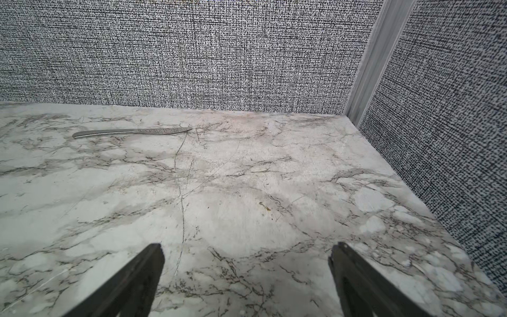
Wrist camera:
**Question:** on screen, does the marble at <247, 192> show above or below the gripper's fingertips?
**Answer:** In the photo, the marble at <247, 192> is above the gripper's fingertips.

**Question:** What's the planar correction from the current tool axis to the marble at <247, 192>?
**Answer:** The sideways and vertical offset from the gripper's axis to the marble at <247, 192> is 0.1 cm to the left and 7.8 cm down.

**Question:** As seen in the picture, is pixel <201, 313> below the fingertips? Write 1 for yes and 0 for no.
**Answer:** 1.

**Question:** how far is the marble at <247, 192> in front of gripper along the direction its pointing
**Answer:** The approach-axis offset between the TCP and the marble at <247, 192> is 15.1 cm.

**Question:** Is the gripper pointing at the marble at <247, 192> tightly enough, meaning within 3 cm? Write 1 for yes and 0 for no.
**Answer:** 0

